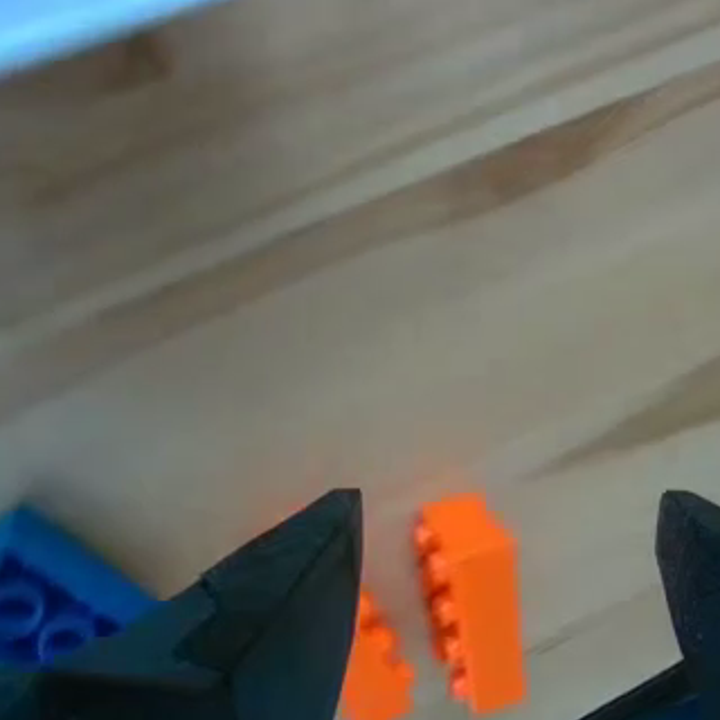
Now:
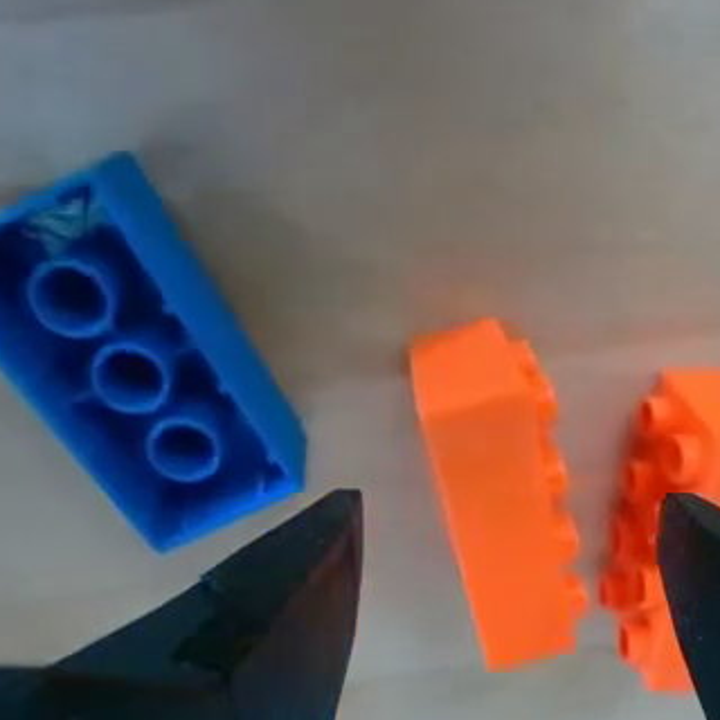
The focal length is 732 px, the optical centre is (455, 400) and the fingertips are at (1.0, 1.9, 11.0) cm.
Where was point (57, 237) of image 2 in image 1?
out of view
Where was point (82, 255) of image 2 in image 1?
[12, 583]
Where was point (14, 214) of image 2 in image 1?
out of view
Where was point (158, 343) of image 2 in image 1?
[74, 618]
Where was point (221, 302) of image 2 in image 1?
[115, 573]
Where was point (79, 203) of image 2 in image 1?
[5, 553]
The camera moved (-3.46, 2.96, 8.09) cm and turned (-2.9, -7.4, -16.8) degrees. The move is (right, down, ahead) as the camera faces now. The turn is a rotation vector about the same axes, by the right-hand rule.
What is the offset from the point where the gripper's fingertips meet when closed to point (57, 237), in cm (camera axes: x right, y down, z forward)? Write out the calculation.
Same point in image 1: out of view, so can't triangulate
Depth by eye ≈ 11.7 cm
Right of the camera = (x - centre x) · depth / focal length = (57 - 455) · 11.7 / 732 = -6.4 cm
Down from the camera = (y - centre y) · depth / focal length = (237 - 400) · 11.7 / 732 = -2.6 cm
From the fingertips = (right, down, depth) - fingertips = (-6.4, -2.6, 11.7) - (1.0, 1.9, 11.0) = (-7.4, -4.5, 0.7) cm
Is that point where the fingertips would close? no
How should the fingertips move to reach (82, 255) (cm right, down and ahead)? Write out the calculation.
Same point in image 1: (12, 583)
Lens distortion: small
Without the rotation = (12, 583) rotated by (2.9, 7.4, 16.8) degrees = (108, 422)
Parallax in y = 422 - 255 = 167 px
Pixels from centre = 422 - 400 = 22 px
Depth = (focal length · move down - pixels from centre · move ahead) / parallax = (732 · 2.96 - 22 · 8.09) / 167 = (2166.72 - 177.98) / 167 = 1988.74 / 167 = 11.9 cm
Right of the camera = (x - centre x) · depth / focal length = (82 - 455) · 11.9 / 732 = -6.1 cm
Down from the camera = (y - centre y) · depth / focal length = (255 - 400) · 11.9 / 732 = -2.4 cm
From the fingertips = (right, down, depth) - fingertips = (-6.1, -2.4, 11.9) - (1.0, 1.9, 11.0) = (-7.1, -4.3, 0.9) cm
Is that point where the fingertips would close? no
